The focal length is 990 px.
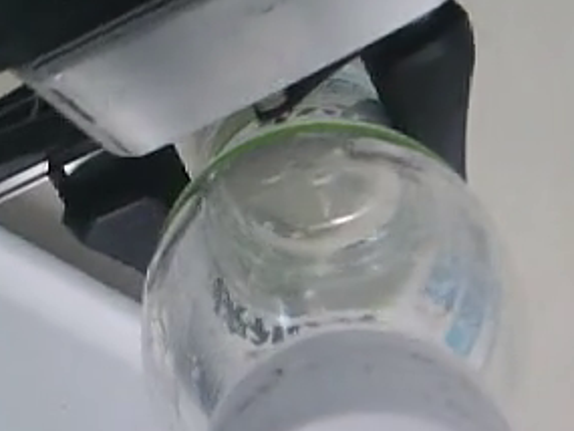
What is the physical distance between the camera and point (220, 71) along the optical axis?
6.07 inches

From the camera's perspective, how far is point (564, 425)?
0.348 metres

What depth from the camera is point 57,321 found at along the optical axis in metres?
0.323

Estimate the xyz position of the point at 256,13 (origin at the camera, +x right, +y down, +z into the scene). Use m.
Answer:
(-0.004, -0.030, 0.148)

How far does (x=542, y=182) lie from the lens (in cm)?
35.3

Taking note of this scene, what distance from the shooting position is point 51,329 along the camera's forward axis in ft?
1.059

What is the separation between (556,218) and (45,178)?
0.631 feet

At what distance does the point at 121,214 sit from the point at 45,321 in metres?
0.110

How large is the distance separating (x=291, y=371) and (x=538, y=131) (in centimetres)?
26.0

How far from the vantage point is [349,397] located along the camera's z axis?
0.352ft

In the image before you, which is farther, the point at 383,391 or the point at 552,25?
the point at 552,25

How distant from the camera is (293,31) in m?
0.152

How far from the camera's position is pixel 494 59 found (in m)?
0.353

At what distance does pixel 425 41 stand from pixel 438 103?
0.052 ft

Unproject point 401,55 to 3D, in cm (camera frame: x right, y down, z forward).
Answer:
(2.6, -3.5, 22.1)

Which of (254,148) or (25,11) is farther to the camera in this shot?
(254,148)

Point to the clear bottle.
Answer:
(323, 250)

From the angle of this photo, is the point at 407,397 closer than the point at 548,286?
Yes
